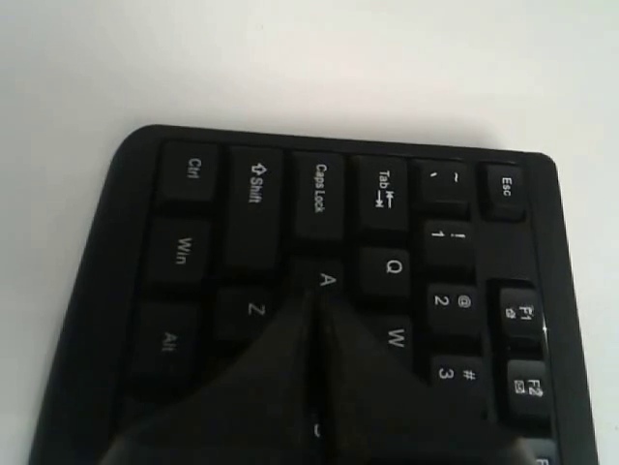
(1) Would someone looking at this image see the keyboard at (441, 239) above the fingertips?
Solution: yes
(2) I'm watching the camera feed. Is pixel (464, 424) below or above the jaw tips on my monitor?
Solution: below
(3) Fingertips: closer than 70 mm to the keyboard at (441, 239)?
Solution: yes
